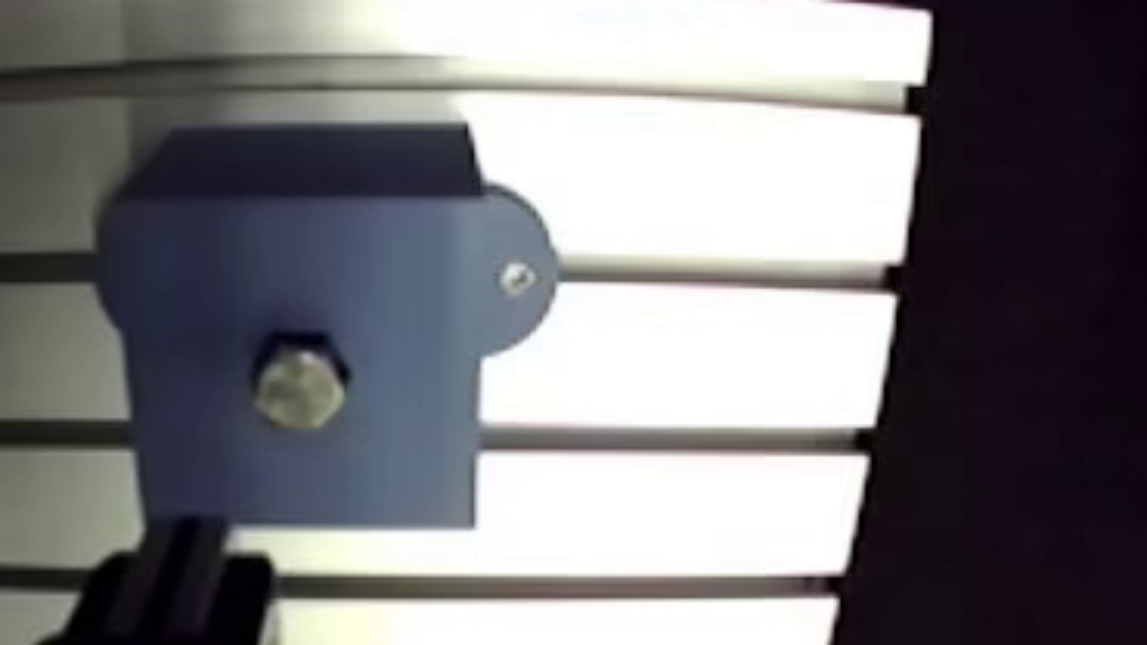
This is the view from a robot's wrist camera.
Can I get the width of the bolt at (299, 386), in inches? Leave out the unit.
0.7
